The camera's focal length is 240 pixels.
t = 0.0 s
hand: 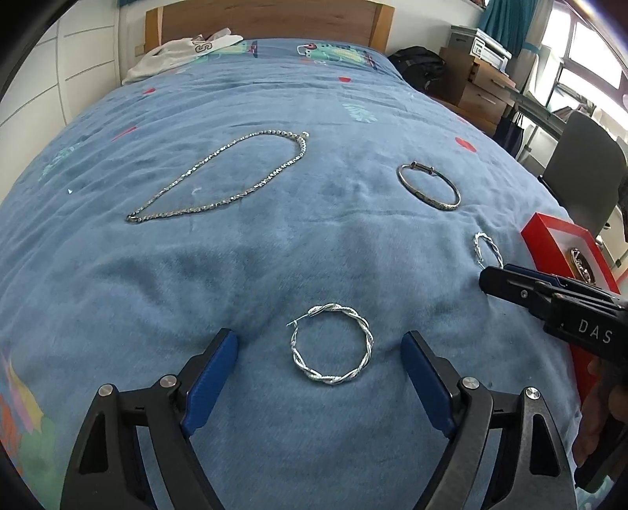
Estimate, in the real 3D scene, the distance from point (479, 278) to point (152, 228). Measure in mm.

Roughly 219 mm.

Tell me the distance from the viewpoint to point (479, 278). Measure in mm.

Roughly 137 mm.

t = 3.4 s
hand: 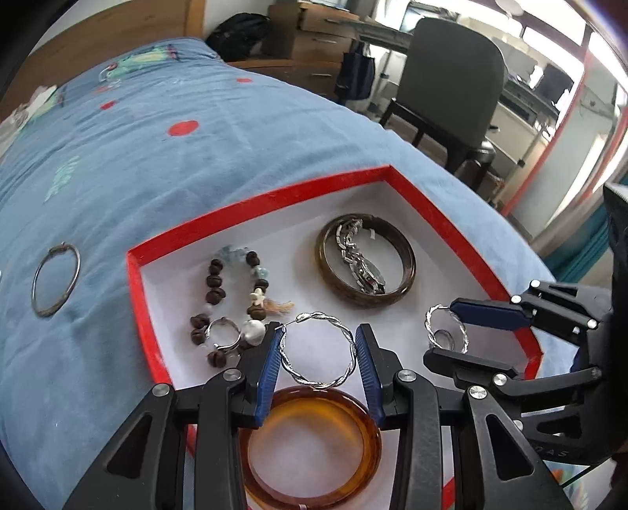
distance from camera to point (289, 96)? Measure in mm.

Roughly 368 mm.

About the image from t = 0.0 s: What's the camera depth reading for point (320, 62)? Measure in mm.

Roughly 712 mm.

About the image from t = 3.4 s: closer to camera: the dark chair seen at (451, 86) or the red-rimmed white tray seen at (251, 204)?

The red-rimmed white tray.

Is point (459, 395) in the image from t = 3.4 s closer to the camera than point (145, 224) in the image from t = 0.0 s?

Yes.

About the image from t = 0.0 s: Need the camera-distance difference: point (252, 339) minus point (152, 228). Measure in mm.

Roughly -25 mm.

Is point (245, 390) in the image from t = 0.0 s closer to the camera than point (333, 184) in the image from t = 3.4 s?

Yes.

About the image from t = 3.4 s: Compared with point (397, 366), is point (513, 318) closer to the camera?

No.

